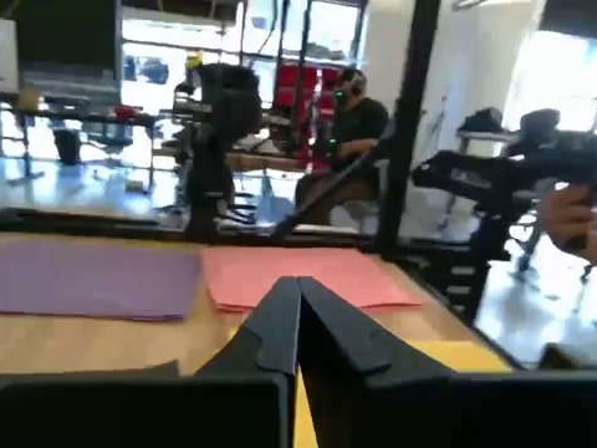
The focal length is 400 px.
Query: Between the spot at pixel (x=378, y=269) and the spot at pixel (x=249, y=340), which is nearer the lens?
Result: The spot at pixel (x=249, y=340).
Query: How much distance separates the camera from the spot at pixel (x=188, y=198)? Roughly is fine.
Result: 0.7m.
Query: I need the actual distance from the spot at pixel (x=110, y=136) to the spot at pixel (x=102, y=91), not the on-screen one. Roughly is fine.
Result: 0.4m.
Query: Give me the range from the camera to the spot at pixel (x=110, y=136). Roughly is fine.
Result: 3.9m.
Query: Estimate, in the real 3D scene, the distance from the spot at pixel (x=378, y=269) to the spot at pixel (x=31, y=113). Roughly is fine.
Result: 4.1m.
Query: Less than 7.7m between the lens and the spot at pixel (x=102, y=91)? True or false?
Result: True.
